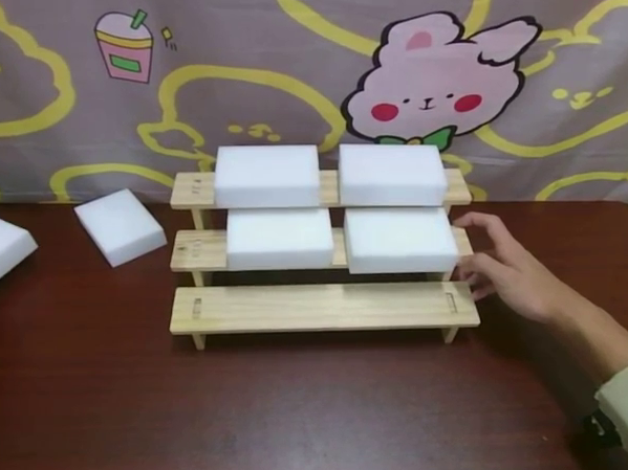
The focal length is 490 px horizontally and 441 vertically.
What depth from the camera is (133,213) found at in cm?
60.8

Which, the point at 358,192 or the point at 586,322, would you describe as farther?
the point at 358,192

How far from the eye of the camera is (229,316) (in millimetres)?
480

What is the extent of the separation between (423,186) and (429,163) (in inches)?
1.07

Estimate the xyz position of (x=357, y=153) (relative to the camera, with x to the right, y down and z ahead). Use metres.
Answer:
(0.044, -0.091, 0.504)

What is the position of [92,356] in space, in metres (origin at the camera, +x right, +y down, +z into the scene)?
(-0.225, 0.137, 0.496)

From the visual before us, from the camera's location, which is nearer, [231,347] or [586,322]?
[586,322]

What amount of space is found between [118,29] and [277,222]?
0.252m

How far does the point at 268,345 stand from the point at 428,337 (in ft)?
0.544

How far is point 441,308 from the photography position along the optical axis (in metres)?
0.492

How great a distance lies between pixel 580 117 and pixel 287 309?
406mm

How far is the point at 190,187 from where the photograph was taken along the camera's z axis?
0.504 metres

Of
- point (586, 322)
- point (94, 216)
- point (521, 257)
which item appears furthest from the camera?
point (94, 216)

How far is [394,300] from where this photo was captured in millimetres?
495

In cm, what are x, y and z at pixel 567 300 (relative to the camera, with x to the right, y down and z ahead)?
(22.1, 6.4, 43.3)

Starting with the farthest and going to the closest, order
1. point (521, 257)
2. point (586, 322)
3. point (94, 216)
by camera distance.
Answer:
1. point (94, 216)
2. point (521, 257)
3. point (586, 322)

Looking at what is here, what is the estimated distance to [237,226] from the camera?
0.475m

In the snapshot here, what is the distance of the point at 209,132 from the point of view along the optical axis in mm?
554

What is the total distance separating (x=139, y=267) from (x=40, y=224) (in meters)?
0.150

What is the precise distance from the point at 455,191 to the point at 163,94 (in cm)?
32.3

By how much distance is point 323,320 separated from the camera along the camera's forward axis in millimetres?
482

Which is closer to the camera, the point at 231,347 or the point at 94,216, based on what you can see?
the point at 231,347

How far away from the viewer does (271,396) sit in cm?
47.0
